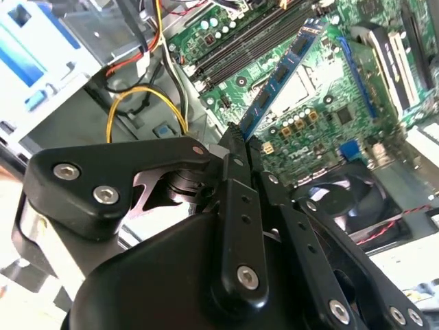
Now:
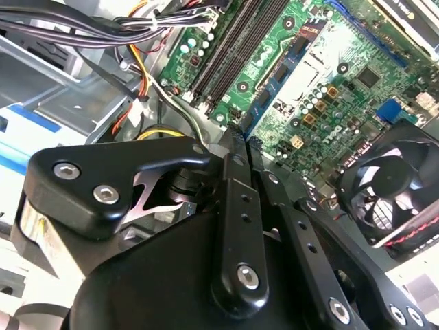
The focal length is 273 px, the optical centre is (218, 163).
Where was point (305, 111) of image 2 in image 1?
[285, 124]
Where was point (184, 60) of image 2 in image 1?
[199, 36]
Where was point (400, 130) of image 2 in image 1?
[355, 167]
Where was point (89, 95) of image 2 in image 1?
[106, 29]
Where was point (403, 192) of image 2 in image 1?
[341, 215]
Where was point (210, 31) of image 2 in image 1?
[235, 20]
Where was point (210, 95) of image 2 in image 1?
[210, 77]
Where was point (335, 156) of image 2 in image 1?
[293, 172]
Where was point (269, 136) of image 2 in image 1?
hidden
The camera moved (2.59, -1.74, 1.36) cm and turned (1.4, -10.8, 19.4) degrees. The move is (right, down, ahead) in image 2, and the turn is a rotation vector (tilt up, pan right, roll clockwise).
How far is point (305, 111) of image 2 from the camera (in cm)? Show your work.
Same point in image 1: (285, 124)
Lens distortion: small
Without the rotation = (285, 124) rotated by (-1.4, 10.8, -19.4) degrees = (324, 98)
Disparity in x = 324 - 305 = 19 px
Pixels from centre = 324 - 218 = 106 px
Depth = (focal length · move right - pixels from centre · move ahead) / disparity = (273 · 2.59 - 106 · 1.36) / 19 = (707.07 - 144.16) / 19 = 562.91 / 19 = 29.6 cm
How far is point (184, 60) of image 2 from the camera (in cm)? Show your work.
Same point in image 1: (199, 36)
Lens distortion: small
Without the rotation = (199, 36) rotated by (-1.4, 10.8, -19.4) degrees = (210, 50)
Disparity in x = 210 - 184 = 26 px
Pixels from centre = 210 - 218 = -8 px
Depth = (focal length · move right - pixels from centre · move ahead) / disparity = (273 · 2.59 - (-8) · 1.36) / 26 = (707.07 - (-10.88)) / 26 = 717.95 / 26 = 27.6 cm
